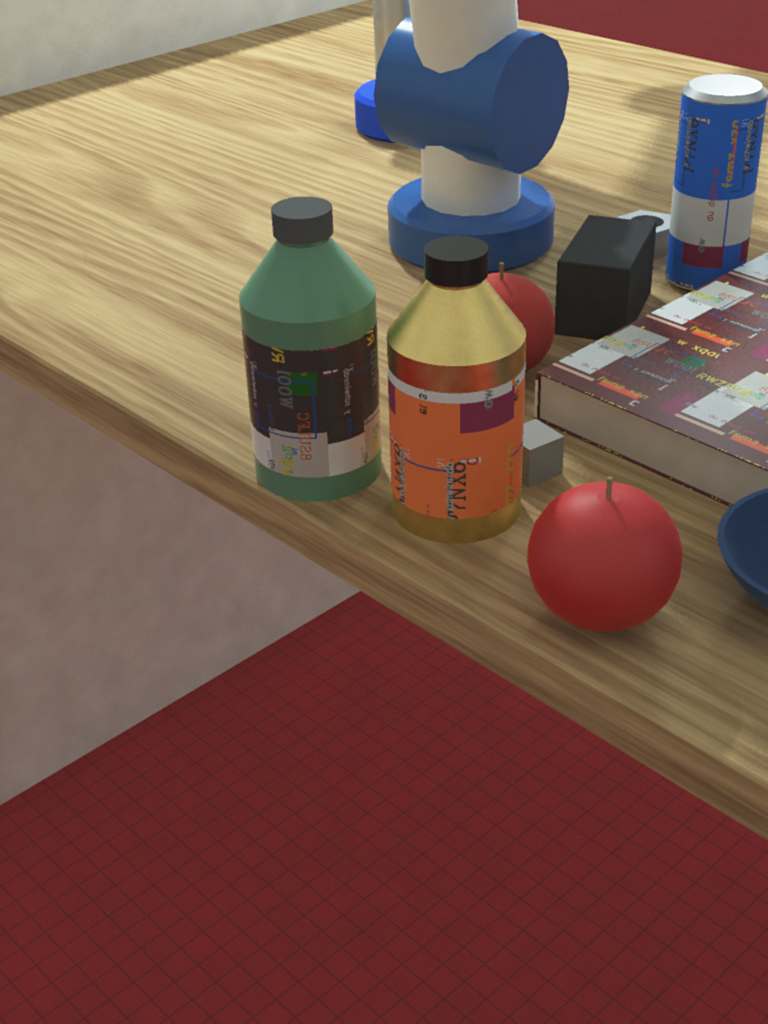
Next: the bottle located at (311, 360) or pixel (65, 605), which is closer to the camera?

Pretty sure it's the bottle located at (311, 360).

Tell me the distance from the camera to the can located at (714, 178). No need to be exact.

870 mm.

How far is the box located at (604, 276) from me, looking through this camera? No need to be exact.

The depth is 841 mm.

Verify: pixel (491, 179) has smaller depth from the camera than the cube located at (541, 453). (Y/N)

N.

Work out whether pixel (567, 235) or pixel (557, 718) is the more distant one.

That's pixel (557, 718).

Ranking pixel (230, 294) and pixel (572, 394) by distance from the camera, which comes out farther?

Pixel (230, 294) is the more distant one.

